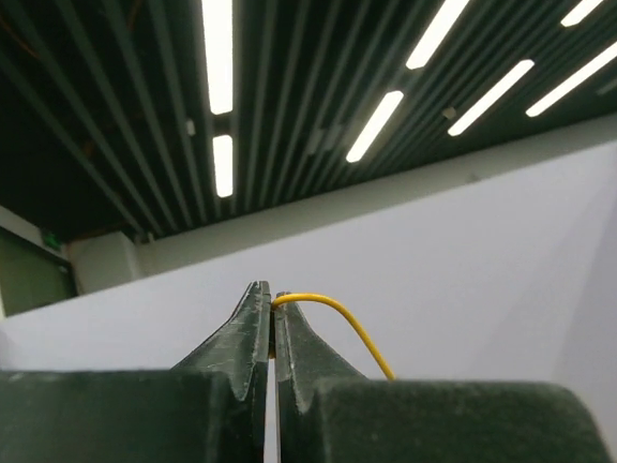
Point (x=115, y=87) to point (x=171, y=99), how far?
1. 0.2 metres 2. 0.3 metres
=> 2
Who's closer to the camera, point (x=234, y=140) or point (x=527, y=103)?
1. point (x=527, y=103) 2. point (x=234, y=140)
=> 2
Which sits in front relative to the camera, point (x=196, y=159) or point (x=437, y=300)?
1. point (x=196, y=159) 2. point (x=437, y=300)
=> 2
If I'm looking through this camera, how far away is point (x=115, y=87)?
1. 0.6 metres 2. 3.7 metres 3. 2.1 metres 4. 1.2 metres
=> 3
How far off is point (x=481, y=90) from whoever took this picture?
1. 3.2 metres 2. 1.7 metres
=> 1
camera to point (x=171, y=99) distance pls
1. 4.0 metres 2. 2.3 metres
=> 2
